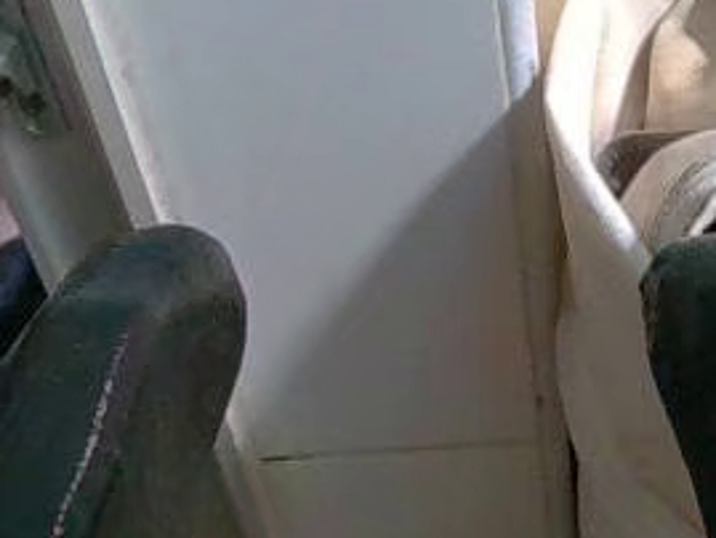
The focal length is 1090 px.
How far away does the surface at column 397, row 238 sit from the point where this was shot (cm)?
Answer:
The depth is 37.4 cm.
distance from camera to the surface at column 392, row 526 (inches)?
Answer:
Close to 18.6 in.
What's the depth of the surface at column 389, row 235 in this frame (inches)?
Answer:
14.7 in.
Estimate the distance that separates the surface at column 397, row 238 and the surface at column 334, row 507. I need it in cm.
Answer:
Just about 14.6 cm.
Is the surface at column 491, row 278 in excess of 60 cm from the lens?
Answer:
No
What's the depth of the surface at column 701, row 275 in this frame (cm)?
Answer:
About 9.3 cm from the camera.
